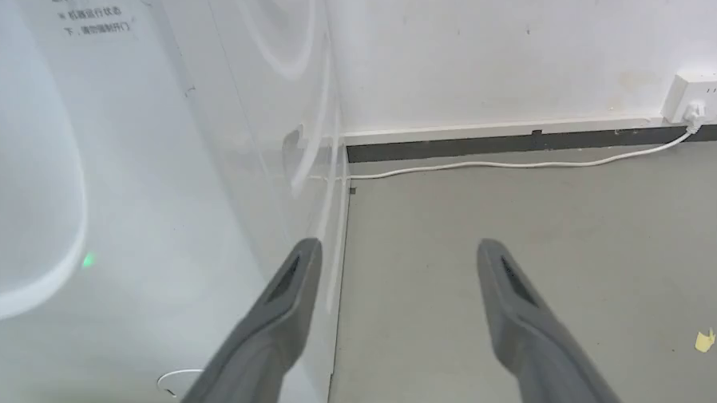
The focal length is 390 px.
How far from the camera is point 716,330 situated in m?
0.477

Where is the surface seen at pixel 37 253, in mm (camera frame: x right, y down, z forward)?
(-242, 40, 305)

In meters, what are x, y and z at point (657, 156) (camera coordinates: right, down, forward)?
(0.609, -0.095, 0.750)

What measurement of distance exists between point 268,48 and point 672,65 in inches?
29.94

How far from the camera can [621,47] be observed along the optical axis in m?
0.668

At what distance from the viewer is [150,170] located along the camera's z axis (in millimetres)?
224

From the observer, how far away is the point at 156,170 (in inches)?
8.82

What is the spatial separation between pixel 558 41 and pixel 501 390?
1.911ft

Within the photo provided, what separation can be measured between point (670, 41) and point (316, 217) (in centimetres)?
70.5

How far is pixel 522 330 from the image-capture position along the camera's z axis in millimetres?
76

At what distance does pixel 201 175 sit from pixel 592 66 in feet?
2.396

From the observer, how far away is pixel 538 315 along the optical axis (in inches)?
3.09

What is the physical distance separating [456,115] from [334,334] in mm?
483

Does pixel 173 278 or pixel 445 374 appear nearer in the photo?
pixel 173 278

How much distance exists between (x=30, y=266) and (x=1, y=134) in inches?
4.97

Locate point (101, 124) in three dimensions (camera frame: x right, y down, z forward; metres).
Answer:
(-0.129, -0.039, 0.207)

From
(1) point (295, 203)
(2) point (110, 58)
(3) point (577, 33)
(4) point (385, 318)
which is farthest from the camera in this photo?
(3) point (577, 33)

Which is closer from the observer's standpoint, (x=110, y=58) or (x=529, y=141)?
(x=110, y=58)

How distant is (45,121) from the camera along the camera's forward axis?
9.08 inches

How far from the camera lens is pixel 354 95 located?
766 millimetres

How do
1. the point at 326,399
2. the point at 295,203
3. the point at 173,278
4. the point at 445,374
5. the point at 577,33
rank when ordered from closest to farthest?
the point at 173,278
the point at 295,203
the point at 326,399
the point at 445,374
the point at 577,33

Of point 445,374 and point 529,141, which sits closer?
point 445,374

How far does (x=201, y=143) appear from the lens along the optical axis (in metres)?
0.212
